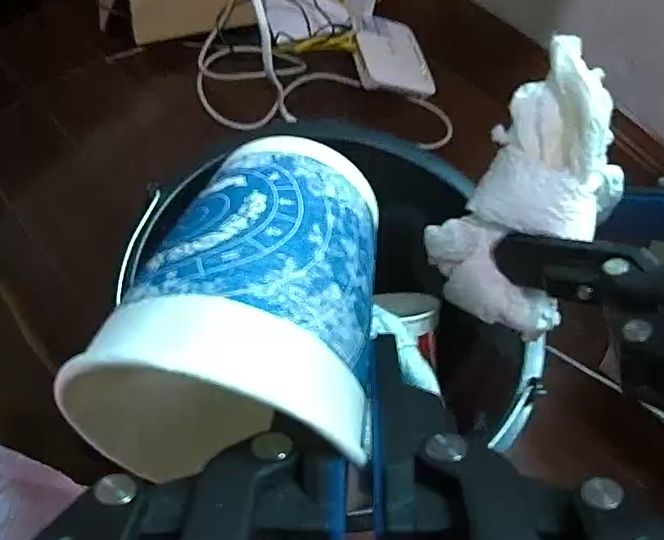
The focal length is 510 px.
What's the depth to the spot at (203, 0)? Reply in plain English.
The depth is 0.62 meters.

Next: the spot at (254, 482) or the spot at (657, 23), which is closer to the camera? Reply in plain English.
I'd say the spot at (254, 482).

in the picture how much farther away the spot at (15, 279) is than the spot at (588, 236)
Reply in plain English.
Approximately 0.34 meters.

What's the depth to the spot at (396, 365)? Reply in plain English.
Estimated at 0.11 meters.

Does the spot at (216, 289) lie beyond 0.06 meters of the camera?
yes

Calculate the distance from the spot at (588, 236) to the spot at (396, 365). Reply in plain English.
They're about 0.09 meters apart.

